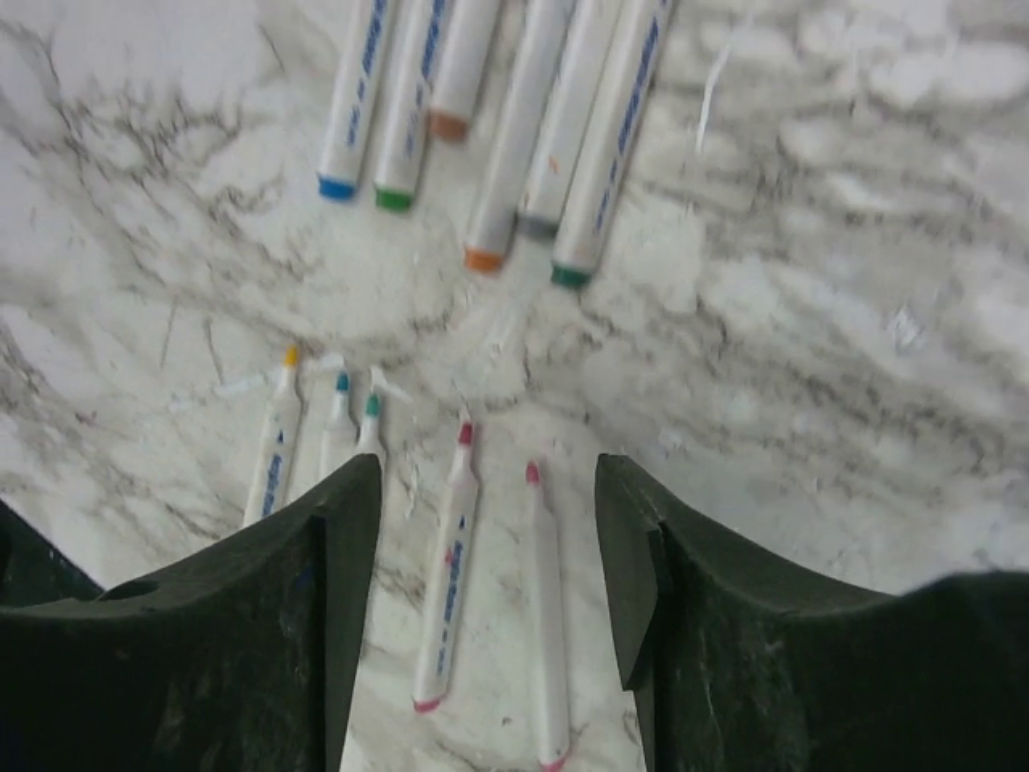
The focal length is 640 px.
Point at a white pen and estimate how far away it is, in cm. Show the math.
Pixel: (534, 71)
Endpoints: (498, 128), (535, 138)
Apparent span = √((535 − 498)² + (138 − 128)²) = 38 px
True span ≈ 1.1 cm
Depth = focal length × true span / apparent span = 640 × 1.1 / 38 = 18.5 cm
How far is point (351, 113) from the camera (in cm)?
19.5
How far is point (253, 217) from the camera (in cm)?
22.6
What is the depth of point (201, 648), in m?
0.06
